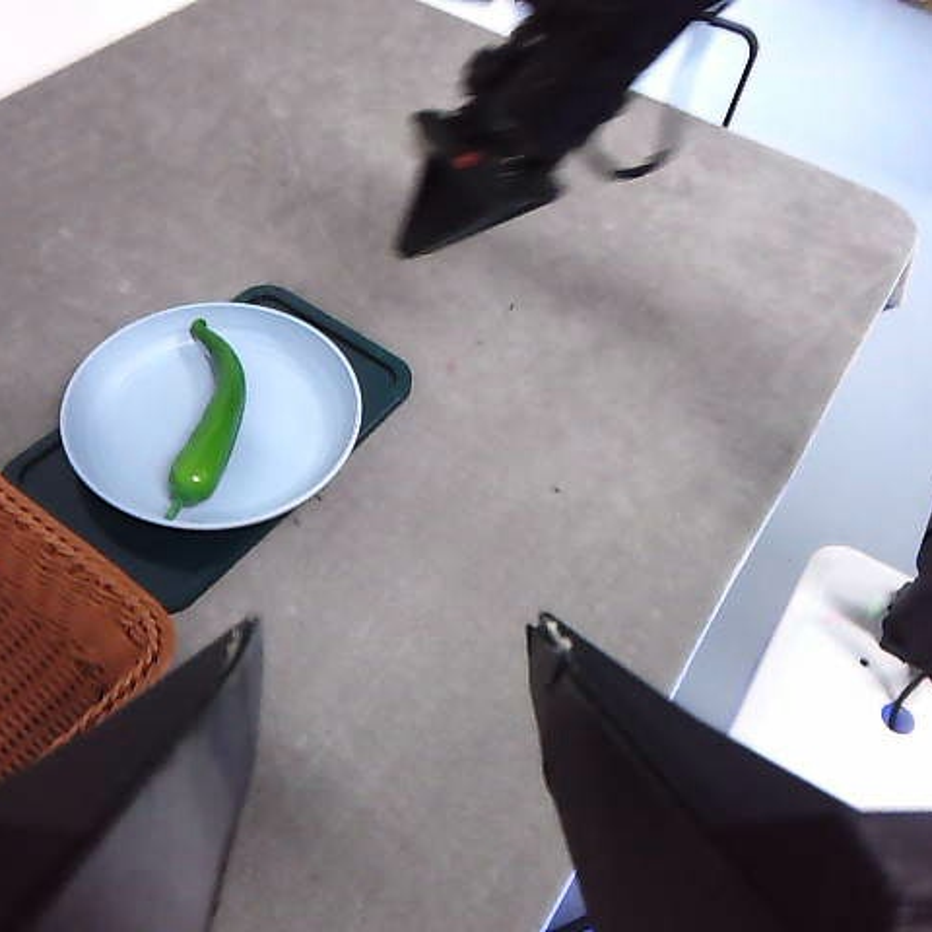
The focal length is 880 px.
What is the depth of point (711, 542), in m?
0.595
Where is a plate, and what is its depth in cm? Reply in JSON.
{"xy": [136, 397], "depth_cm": 62.8}
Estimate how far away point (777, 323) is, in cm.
73.1
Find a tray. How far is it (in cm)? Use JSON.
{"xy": [175, 564], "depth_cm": 55.0}
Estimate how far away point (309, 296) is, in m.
0.709
